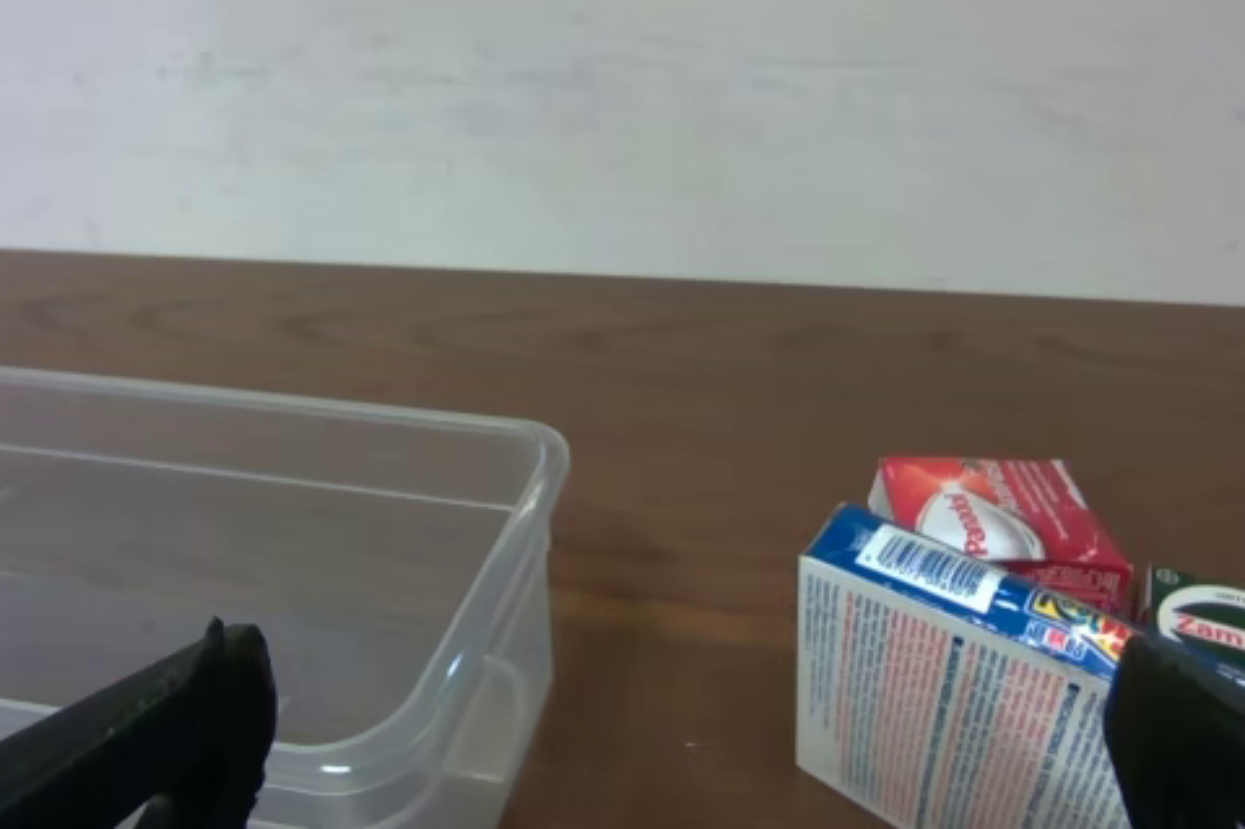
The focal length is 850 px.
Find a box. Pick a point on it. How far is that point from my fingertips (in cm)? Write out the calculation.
Where the fingertips would meet: pixel (687, 701), depth ~ 9.5 cm
Box: pixel (999, 508), depth ~ 33.4 cm
Forward = object depth - fingertip depth = 33.4 - 9.5 = 23.9 cm
Right of the fingertips ~ 12.3 cm
Down from the fingertips ~ 1.1 cm
Distance = sqrt(forward**2 + right**2 + down**2) = sqrt(23.9**2 + 12.3**2 + 1.1**2) = 26.9 cm
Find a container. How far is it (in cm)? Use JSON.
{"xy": [105, 510], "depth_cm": 30.5}
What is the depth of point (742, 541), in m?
0.369
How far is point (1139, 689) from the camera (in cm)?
9.0
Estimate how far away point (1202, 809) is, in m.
0.081
